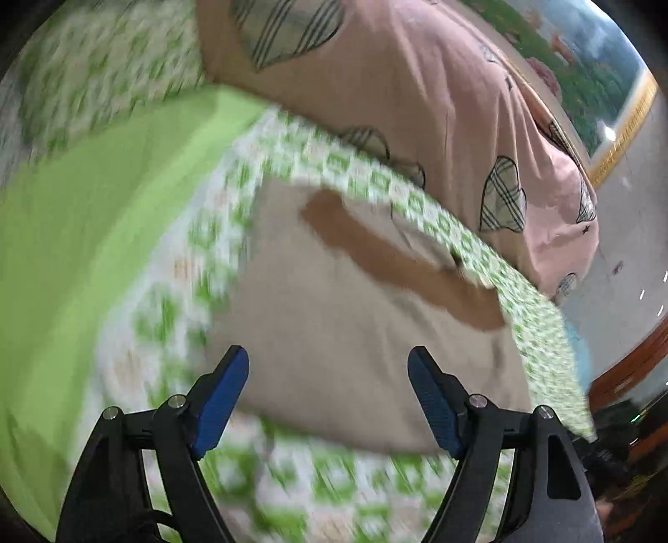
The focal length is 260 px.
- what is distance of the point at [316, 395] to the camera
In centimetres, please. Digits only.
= 18.4
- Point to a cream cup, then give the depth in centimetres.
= no cream cup visible
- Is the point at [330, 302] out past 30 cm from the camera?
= no
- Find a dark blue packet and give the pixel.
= dark blue packet not found
